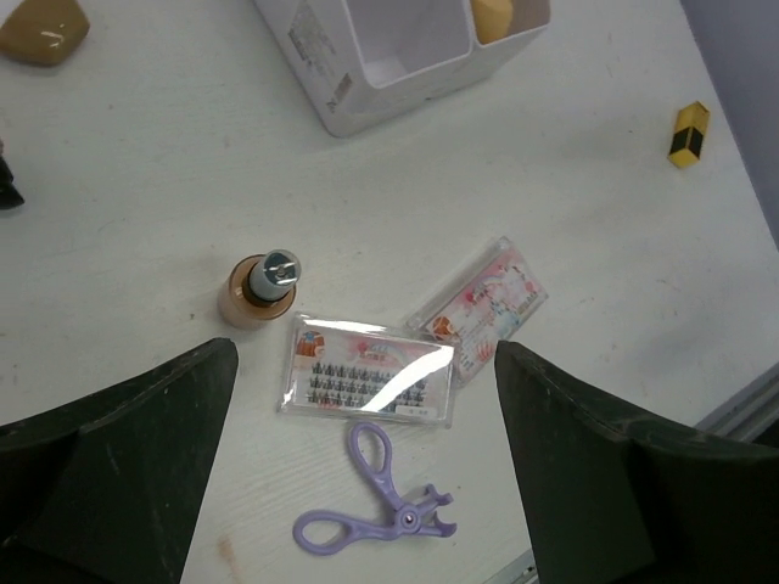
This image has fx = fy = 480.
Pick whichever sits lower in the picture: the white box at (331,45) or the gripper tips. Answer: the gripper tips
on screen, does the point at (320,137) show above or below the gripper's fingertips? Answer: above
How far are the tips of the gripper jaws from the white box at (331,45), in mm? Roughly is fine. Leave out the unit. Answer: 226
